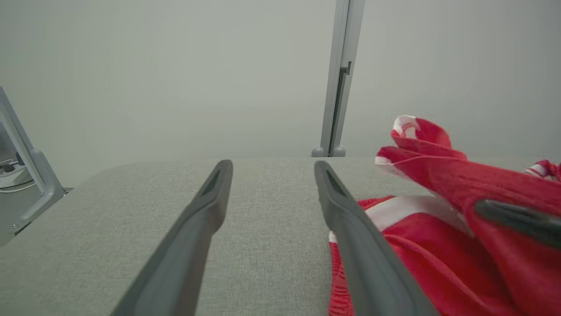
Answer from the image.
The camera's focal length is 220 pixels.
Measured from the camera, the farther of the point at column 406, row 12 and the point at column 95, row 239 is the point at column 406, row 12.
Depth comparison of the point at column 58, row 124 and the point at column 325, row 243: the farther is the point at column 58, row 124.
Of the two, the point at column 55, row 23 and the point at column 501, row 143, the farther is the point at column 501, row 143.
